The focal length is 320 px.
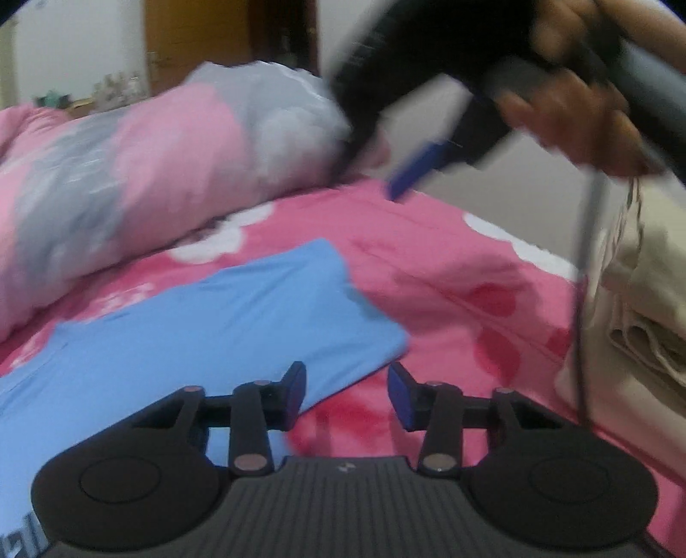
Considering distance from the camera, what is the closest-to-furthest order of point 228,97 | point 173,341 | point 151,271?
point 173,341 → point 151,271 → point 228,97

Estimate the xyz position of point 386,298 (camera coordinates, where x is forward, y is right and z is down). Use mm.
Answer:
(240, 30, 4)

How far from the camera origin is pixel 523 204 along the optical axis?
0.955m

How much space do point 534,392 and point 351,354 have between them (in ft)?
0.395

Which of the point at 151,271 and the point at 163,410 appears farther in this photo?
the point at 151,271

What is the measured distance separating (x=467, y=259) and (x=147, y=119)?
395 mm

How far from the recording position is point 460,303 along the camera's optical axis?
0.763ft

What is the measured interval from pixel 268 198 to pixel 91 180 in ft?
0.702

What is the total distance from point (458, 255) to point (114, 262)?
34.3cm

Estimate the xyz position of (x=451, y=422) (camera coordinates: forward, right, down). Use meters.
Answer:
(0.077, 0.028, 0.034)

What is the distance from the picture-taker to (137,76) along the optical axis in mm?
1331

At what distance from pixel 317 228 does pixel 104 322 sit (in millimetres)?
228

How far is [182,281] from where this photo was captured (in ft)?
0.868

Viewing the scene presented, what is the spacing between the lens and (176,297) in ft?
0.814

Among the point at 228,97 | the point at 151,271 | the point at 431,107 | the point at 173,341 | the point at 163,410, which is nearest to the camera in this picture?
the point at 163,410

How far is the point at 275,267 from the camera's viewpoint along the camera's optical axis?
27.4 centimetres

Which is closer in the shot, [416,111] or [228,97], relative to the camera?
[228,97]

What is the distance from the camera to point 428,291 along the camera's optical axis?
0.244 metres

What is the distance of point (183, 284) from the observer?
262mm

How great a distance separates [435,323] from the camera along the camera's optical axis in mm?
219

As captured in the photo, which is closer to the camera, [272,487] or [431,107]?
[272,487]

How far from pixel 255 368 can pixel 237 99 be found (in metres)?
0.336

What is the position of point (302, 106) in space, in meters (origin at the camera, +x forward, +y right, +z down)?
(0.356, -0.055, -0.235)
